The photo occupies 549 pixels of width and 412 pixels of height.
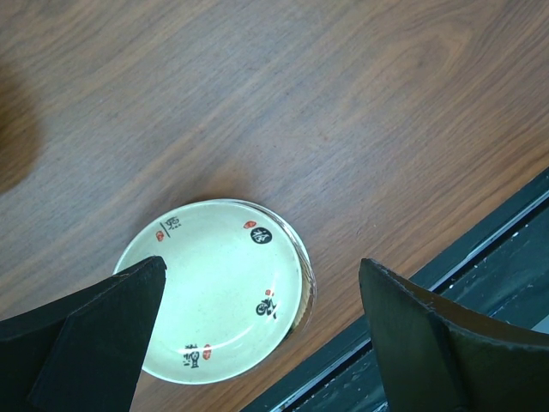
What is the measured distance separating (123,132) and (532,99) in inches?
15.24

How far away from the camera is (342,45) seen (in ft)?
0.930

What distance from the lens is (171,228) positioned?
0.252 metres

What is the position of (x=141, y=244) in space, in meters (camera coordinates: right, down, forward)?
(-0.101, 0.026, 0.242)

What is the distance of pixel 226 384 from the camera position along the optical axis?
0.316 metres

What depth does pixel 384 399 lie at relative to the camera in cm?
35.4

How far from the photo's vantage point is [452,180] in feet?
1.083

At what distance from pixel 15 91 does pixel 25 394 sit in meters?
0.256

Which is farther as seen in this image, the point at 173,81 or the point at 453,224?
the point at 453,224

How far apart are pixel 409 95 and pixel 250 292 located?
0.747ft

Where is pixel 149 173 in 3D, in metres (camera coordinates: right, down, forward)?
(-0.105, -0.028, 0.269)

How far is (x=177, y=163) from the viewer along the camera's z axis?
27.2 cm

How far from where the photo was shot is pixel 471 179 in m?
0.335

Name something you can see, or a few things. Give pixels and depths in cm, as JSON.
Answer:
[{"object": "plate", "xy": [214, 283], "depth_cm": 27.9}]

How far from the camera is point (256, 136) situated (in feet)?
0.925

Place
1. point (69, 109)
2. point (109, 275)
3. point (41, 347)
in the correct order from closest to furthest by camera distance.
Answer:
point (41, 347) → point (69, 109) → point (109, 275)

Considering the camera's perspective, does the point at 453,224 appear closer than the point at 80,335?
No

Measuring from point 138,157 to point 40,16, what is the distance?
0.378 feet
